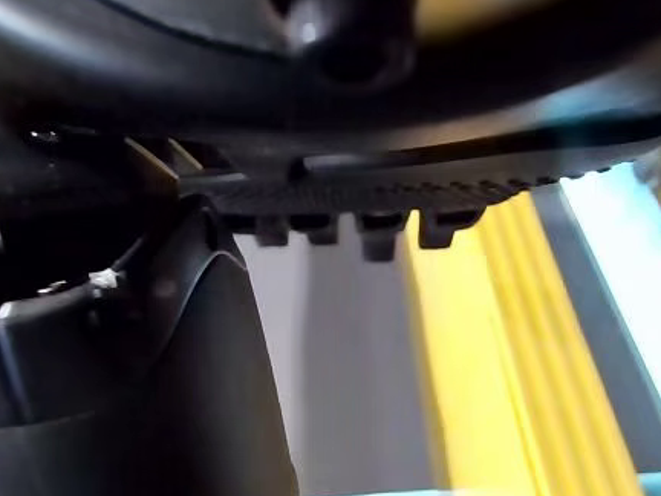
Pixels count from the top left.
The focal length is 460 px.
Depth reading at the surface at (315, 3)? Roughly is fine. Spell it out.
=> five centimetres
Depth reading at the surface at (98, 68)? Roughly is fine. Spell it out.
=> five centimetres
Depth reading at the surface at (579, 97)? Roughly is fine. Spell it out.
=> six centimetres
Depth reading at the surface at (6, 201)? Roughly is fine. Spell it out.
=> six centimetres
